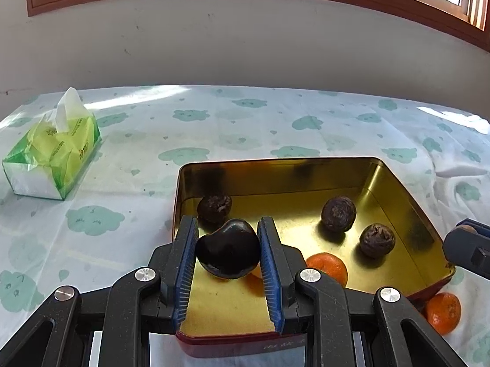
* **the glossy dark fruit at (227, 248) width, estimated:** 1.1 inches
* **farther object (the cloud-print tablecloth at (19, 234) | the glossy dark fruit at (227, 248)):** The cloud-print tablecloth
